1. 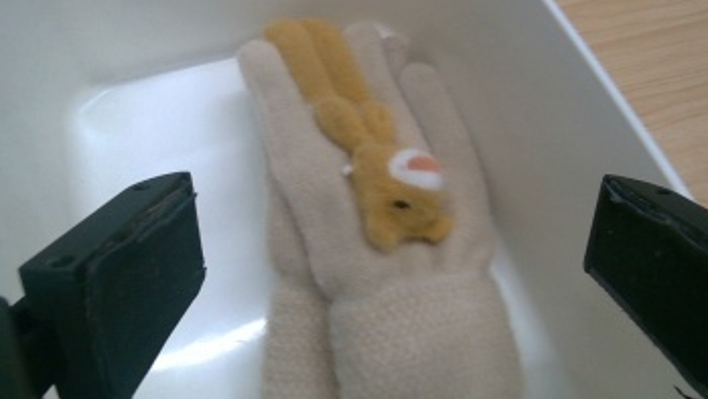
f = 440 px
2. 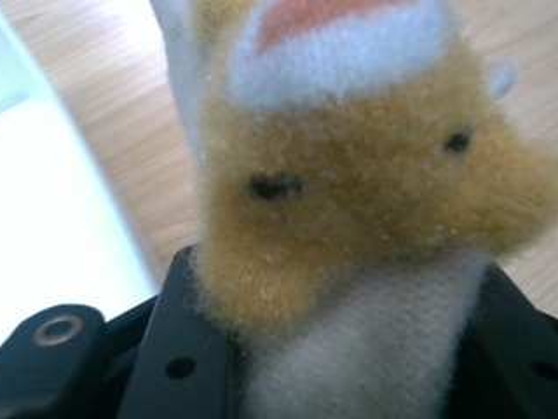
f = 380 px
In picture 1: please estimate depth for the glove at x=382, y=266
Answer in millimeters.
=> 153 millimetres
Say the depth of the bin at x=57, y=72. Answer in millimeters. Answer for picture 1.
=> 208 millimetres
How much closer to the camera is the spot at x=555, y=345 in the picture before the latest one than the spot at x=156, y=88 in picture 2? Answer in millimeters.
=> 105 millimetres
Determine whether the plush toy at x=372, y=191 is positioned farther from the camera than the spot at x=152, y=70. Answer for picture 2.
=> No
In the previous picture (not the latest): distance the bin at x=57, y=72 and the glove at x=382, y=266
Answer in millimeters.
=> 179 millimetres
